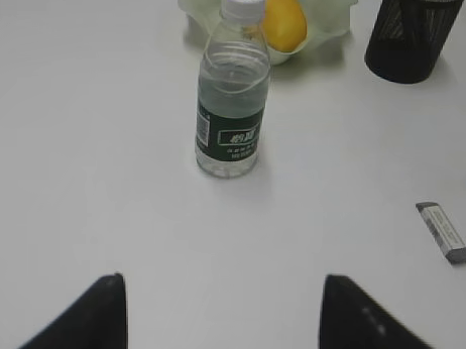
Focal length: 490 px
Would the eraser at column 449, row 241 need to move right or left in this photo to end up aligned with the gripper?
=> left
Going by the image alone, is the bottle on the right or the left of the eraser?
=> left
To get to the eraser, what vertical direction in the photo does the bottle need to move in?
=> down
